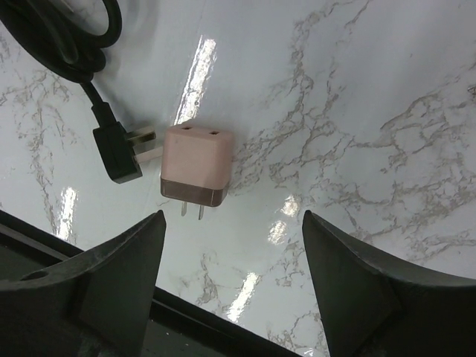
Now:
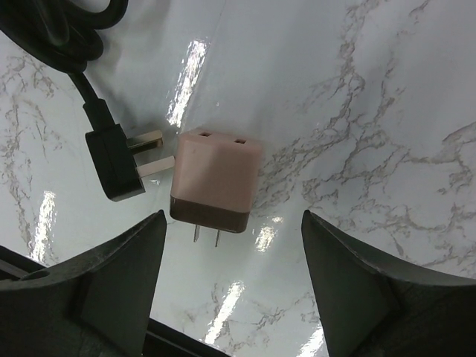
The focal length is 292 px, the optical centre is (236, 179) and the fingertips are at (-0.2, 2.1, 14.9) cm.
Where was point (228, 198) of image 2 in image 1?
[205, 178]
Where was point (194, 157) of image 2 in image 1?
[177, 146]
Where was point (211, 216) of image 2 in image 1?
[193, 194]
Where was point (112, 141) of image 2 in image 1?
[114, 135]
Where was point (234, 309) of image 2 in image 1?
[220, 276]
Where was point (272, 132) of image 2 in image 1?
[242, 124]
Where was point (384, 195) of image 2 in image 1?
[337, 175]
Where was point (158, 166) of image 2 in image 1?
[151, 154]
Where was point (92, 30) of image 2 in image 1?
[97, 48]
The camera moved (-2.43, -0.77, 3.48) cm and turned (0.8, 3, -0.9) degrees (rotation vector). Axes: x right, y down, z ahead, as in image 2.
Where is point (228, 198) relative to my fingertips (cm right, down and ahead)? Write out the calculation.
Same point in image 1: (205, 178)
Lens distortion: small
Corrected for the turn = (205, 178) rotated by (-0.8, -3, 0.9) degrees = (189, 181)
Shift in x = 189 - 228 = -39 px
Pixels from centre = 189 - 236 = -47 px
Depth = (focal length × move right - pixels from centre × move ahead) / shift = (292 × (-2.43) - (-47) × 3.48) / (-39) = (-709.56 - (-163.56)) / (-39) = -546 / (-39) = 14.0 cm
Right of the camera = (x - centre x) × depth / focal length = (228 - 236) × 14.0 / 292 = -0.4 cm
Down from the camera = (y - centre y) × depth / focal length = (198 - 179) × 14.0 / 292 = 0.9 cm
Offset = (right, down, depth) - fingertips = (-0.4, 0.9, 14.0) - (-0.2, 2.1, 14.9) = (-0.2, -1.2, -0.9) cm
If I closed now, would that point be between the fingertips? maybe
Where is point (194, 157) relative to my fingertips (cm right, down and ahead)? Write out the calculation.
Same point in image 1: (177, 146)
Lens distortion: small
Corrected for the turn = (177, 146) rotated by (-0.8, -3, 0.9) degrees = (162, 149)
Shift in x = 162 - 194 = -32 px
Pixels from centre = 162 - 236 = -74 px
Depth = (focal length × move right - pixels from centre × move ahead) / shift = (292 × (-2.43) - (-74) × 3.48) / (-32) = (-709.56 - (-257.52)) / (-32) = -452.04 / (-32) = 14.1 cm
Right of the camera = (x - centre x) × depth / focal length = (194 - 236) × 14.1 / 292 = -2.0 cm
Down from the camera = (y - centre y) × depth / focal length = (157 - 179) × 14.1 / 292 = -1.1 cm
Offset = (right, down, depth) - fingertips = (-2.0, -1.1, 14.1) - (-0.2, 2.1, 14.9) = (-1.8, -3.2, -0.8) cm
If I closed now, would that point be between the fingertips? no
